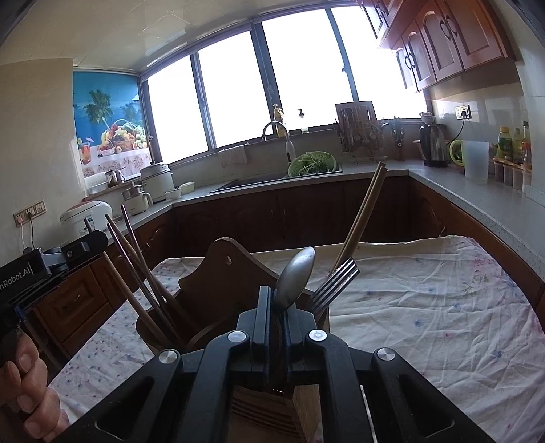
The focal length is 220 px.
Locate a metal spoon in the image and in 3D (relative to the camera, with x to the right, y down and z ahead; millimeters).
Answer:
(296,276), at (11, 26, 103)

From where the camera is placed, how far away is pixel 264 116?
1775 mm

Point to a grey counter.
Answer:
(485, 200)

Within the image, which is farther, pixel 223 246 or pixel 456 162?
pixel 456 162

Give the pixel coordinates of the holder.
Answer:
[212,286]

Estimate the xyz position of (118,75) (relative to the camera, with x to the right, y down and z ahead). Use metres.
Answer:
(-1.550, -1.529, 1.504)

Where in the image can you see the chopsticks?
(135, 272)

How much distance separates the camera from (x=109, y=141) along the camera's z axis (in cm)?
151.1

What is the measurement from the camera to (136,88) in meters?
1.779

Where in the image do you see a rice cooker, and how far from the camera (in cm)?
[100,214], 103.7 cm

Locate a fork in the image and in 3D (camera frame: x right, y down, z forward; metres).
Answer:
(334, 282), at (0.034, 0.034, 0.117)

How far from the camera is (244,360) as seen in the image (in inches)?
2.71

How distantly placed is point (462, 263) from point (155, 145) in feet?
8.349

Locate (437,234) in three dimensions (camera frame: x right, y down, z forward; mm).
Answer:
(628, 38, 683)

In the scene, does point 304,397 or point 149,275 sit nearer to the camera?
point 304,397

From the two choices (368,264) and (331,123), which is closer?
(368,264)

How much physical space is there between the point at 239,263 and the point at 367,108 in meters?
1.516

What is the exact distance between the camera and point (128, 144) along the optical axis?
5.707 feet

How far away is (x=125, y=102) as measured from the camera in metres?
1.661

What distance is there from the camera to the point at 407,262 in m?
0.361

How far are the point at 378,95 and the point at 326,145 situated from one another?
659 millimetres

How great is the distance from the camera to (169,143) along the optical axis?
2.070 meters

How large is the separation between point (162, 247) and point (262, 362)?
1386mm
